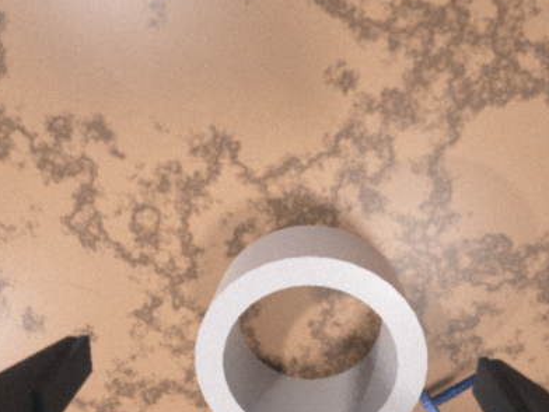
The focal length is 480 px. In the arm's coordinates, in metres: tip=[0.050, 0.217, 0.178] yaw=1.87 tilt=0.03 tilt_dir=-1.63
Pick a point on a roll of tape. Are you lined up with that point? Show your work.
Roll of tape: at (300, 402)
Going straight down, the gripper lands at: (297, 214)
Offset right in the picture ≈ 0.007 m
Offset up in the picture ≈ -0.092 m
Picture right, in the arm's axes = (cos(yaw), sin(yaw)) = (cos(1.87), sin(1.87)) = (-0.295, 0.956)
Picture up, in the arm's axes = (-sin(yaw), cos(yaw)) = (-0.956, -0.295)
Move = offset right × picture right + offset up × picture up = 0.007 × (-0.295, 0.956) + (-0.092) × (-0.956, -0.295) = (0.086, 0.034) m
Target = tip + move = (0.050, 0.217) + (0.086, 0.034) = (0.136, 0.251) m
Distance to move = √(0.086² + 0.034²) = 0.092 m
Lined up (within 0.02 m)? 0.092 ≥ 0.02, so no
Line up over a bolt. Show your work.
Bolt: at (444, 395)
Going straight down, the gripper lands at: (297, 214)
Offset right in the picture ≈ 0.083 m
Offset up in the picture ≈ -0.090 m
Picture right, in the arm's axes = (cos(yaw), sin(yaw)) = (cos(1.87), sin(1.87)) = (-0.295, 0.956)
Picture up, in the arm's axes = (-sin(yaw), cos(yaw)) = (-0.956, -0.295)
Move = offset right × picture right + offset up × picture up = 0.083 × (-0.295, 0.956) + (-0.090) × (-0.956, -0.295) = (0.062, 0.106) m
Target = tip + move = (0.050, 0.217) + (0.062, 0.106) = (0.112, 0.323) m
Distance to move = √(0.062² + 0.106²) = 0.123 m
Already lined up (within 0.02 m)? 0.123 ≥ 0.02, so no
